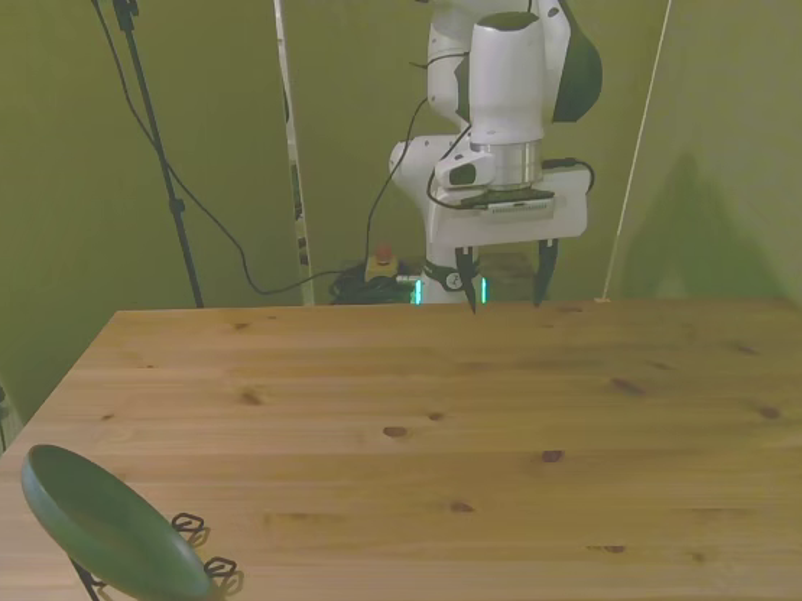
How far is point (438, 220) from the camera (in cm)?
69.6
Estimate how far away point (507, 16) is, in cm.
60.8
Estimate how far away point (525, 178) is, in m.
0.65
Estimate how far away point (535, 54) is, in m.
0.60
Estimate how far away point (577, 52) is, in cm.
66.8
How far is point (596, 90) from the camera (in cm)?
68.7
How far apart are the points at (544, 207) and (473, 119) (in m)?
0.14
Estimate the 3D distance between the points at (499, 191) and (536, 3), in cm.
28.7
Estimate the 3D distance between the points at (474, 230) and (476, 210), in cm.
2.5
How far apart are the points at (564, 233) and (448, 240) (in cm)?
14.4
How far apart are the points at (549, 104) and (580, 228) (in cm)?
15.7
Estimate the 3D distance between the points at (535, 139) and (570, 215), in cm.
11.1
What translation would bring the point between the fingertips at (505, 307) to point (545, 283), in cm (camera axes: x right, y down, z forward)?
4.6, -2.9, -2.9
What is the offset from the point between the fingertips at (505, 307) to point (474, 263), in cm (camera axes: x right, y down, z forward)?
-4.9, -5.4, -4.0
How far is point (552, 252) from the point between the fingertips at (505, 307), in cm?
9.7
